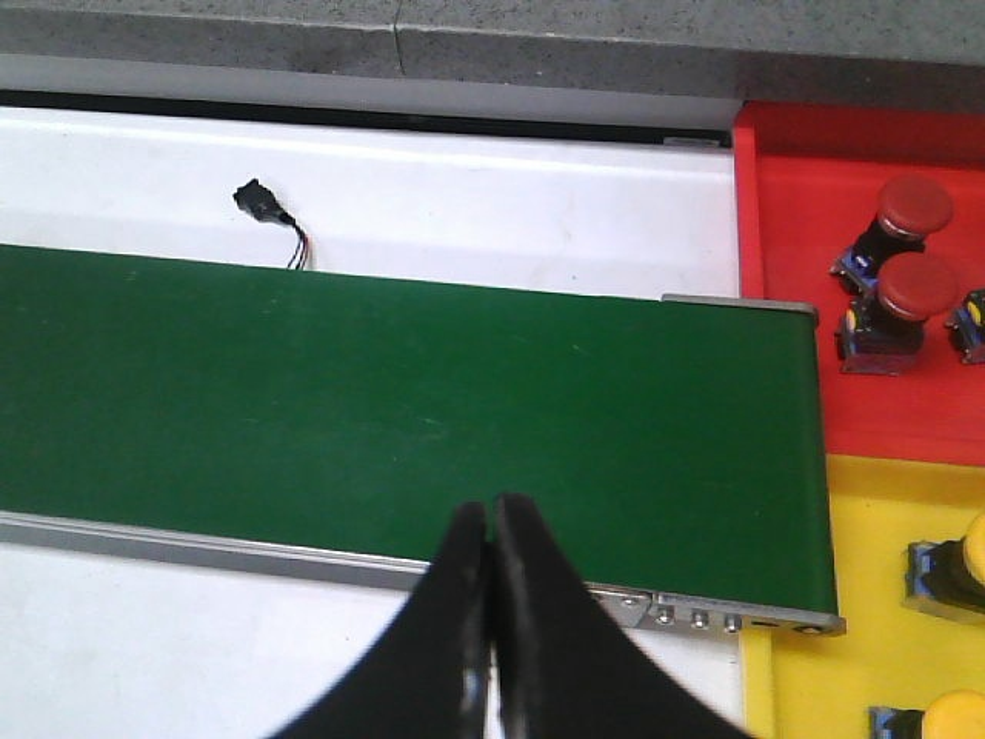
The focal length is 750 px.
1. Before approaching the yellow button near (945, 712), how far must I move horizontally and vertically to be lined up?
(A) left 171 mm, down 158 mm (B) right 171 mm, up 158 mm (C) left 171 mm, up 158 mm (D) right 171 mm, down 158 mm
(D)
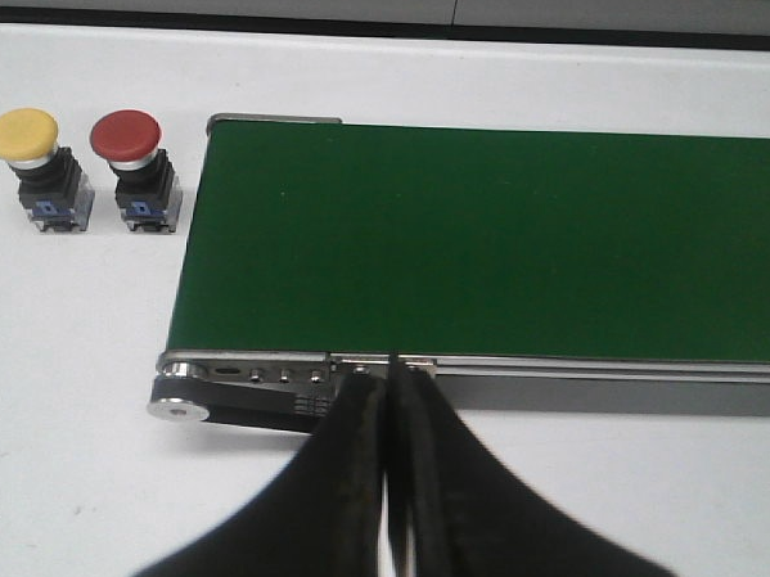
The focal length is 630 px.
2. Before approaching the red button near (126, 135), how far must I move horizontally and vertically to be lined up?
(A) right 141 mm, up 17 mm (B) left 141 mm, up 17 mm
(B)
